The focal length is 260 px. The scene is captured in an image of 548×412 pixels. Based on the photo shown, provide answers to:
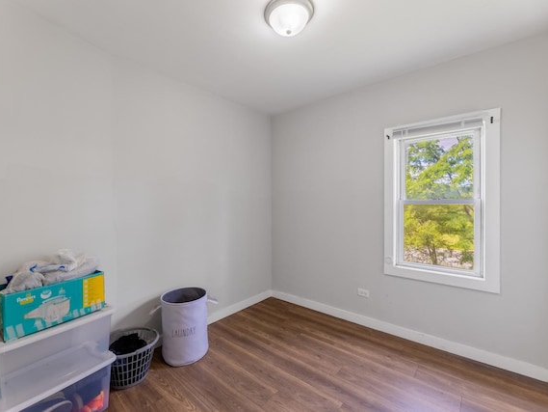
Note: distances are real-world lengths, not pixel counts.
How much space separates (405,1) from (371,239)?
1.90 meters

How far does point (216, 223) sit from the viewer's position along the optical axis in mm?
2785

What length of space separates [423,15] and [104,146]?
7.78 ft

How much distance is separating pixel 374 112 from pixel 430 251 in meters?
1.41

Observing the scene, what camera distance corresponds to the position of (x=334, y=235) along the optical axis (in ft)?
9.52

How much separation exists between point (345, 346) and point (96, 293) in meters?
1.99

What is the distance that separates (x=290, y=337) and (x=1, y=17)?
121 inches

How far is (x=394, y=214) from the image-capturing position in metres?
2.52

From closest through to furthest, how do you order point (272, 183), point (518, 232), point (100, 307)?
point (100, 307) < point (518, 232) < point (272, 183)

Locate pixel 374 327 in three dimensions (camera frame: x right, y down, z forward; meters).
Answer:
(0.99, 1.20, 2.62)

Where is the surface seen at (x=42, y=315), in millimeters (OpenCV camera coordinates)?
(-1226, 582, 1334)

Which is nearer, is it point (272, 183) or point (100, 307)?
point (100, 307)

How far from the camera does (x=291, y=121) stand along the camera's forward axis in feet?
10.7

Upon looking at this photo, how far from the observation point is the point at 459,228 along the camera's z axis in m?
2.25

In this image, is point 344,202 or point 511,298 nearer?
point 511,298

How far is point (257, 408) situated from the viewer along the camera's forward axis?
1609 mm

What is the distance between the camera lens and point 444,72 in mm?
2226

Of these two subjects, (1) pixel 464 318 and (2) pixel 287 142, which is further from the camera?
(2) pixel 287 142

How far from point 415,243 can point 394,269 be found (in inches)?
12.3

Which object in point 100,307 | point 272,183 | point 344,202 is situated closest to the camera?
point 100,307

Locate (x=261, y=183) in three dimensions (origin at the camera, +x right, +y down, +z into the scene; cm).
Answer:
(-17, -28, 333)

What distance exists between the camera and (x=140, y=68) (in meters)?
2.15

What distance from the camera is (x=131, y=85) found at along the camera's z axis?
2089mm
